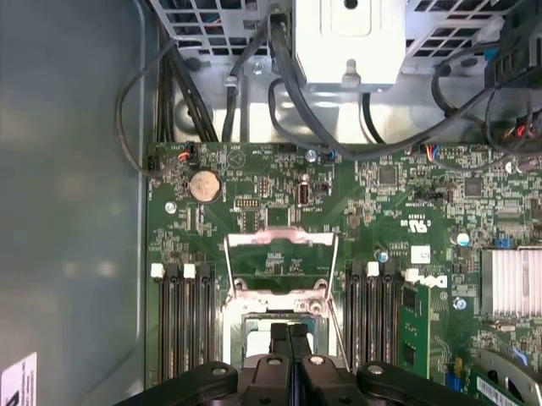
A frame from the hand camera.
- Estimate the camera's range to the spot at pixel 75,41.
- Around 14.5cm.
- Estimate the camera's range to the spot at pixel 342,326.
- Around 22.3cm.
- Estimate the camera's range to the spot at pixel 307,44.
- Around 14.6cm.
- Estimate the camera's range to the spot at pixel 498,121.
- Around 22.8cm.
- Estimate the camera's range to the spot at pixel 88,194.
- Around 15.7cm.
